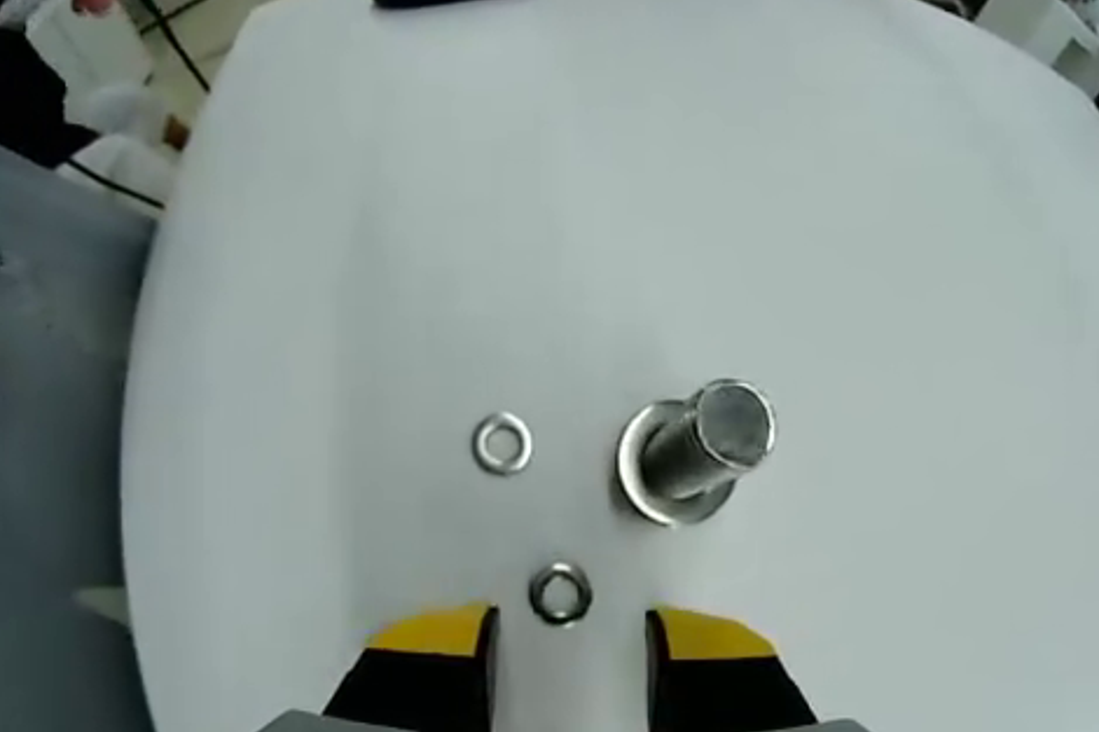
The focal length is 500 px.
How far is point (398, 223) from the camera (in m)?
0.184
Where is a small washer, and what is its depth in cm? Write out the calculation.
Pixel: (562, 574)
Edge pixels: (534, 607), (587, 581)
Size in the image = √((587 - 534)² + (607 - 581)²) = 59 px
Real size ≈ 1.8 cm
Depth = focal length × real size / size in the image = 500 × 1.8 / 59 = 15.3 cm
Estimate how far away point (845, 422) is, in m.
0.157
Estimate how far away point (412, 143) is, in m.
0.198
